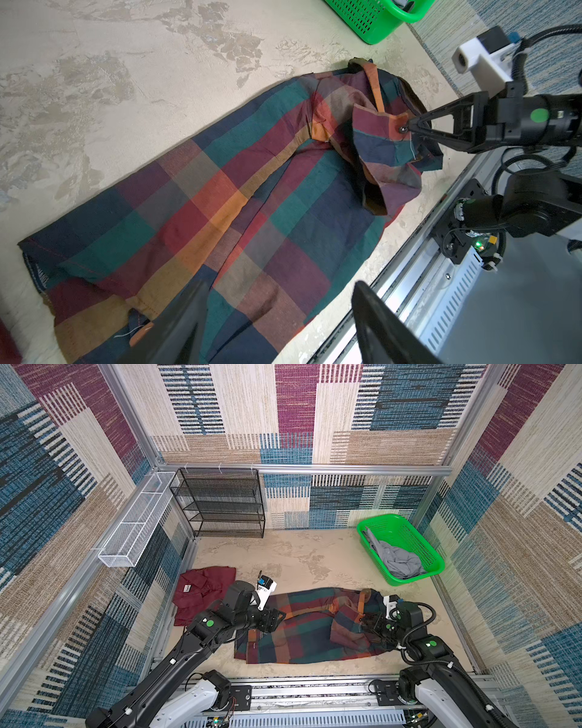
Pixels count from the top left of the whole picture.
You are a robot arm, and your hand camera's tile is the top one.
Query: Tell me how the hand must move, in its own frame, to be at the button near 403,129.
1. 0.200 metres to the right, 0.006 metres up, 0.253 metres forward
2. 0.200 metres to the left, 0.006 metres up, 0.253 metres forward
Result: 1
